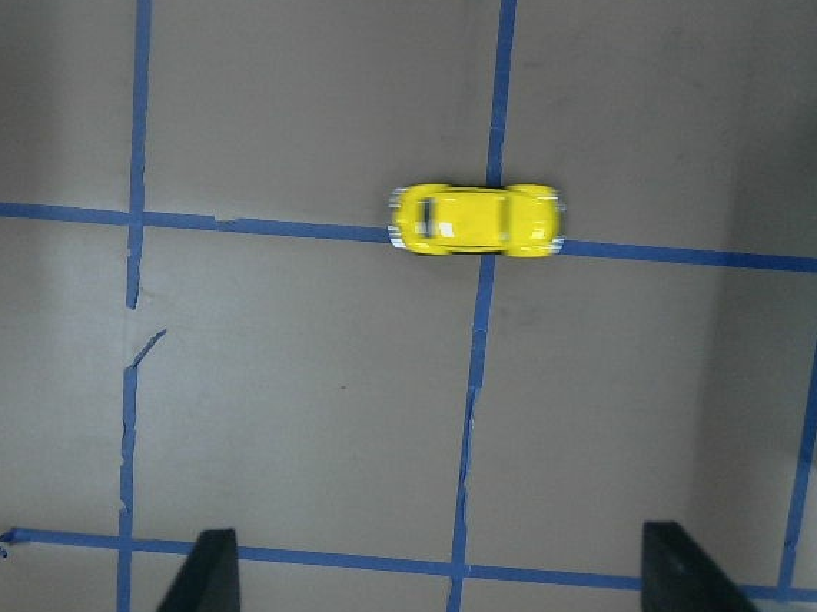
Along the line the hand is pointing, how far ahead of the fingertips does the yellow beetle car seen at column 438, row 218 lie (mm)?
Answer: approx. 286 mm
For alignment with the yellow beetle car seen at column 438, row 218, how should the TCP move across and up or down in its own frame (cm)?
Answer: right by 2.1 cm, then up by 8.6 cm
